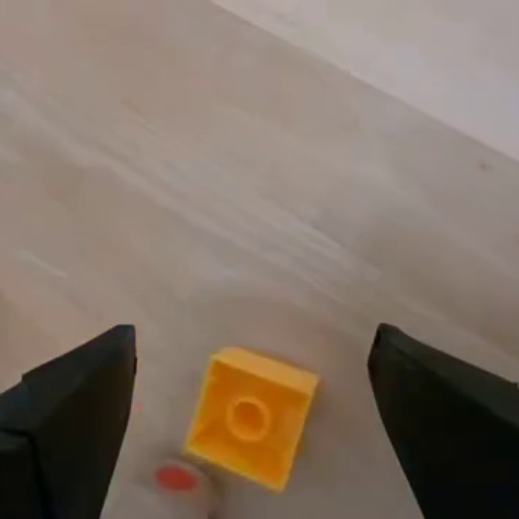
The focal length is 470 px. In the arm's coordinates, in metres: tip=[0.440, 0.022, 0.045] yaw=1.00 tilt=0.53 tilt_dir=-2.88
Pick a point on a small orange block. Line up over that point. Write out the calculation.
Small orange block: pixel (253, 415)
Spot straight below the gripper: (303, 315)
Offset right in the image ≈ -0.011 m
Offset up in the image ≈ -0.029 m
Image right, in the arm's axes = (cos(yaw), sin(yaw)) = (cos(1.00), sin(1.00)) = (0.540, 0.841)
Image up, in the arm's axes = (-sin(yaw), cos(yaw)) = (-0.841, 0.540)
Move = offset right · image right + offset up · image up = -0.011 · (0.540, 0.841) + (-0.029) · (-0.841, 0.540) = (0.018, -0.025) m
Goal = tip + move = (0.440, 0.022) + (0.018, -0.025) = (0.458, -0.003) m
Length of the move = √(0.018² + (-0.025)²) = 0.031 m
Lined up already (within 0.02 m)? 0.031 ≥ 0.02, so no
